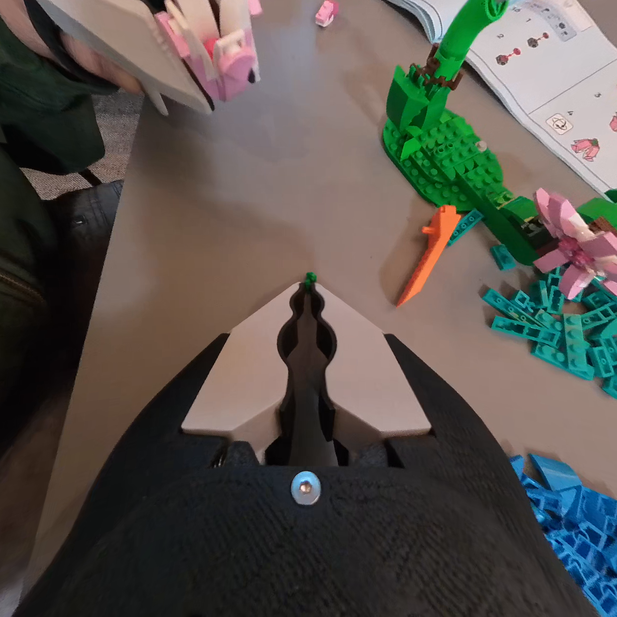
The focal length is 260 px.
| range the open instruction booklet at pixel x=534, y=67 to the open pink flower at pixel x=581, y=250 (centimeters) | 19.8 |
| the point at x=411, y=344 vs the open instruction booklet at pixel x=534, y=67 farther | open instruction booklet at pixel x=534, y=67 |
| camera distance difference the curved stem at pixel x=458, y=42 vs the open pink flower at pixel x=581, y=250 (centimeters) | 2.3 |
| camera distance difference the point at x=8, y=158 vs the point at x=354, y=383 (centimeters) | 10.6 |
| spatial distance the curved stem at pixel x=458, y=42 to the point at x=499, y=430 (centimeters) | 20.5 |
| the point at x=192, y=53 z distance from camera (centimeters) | 7.2 |
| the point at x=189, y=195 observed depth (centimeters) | 17.0 |
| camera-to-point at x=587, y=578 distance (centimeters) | 11.6 |
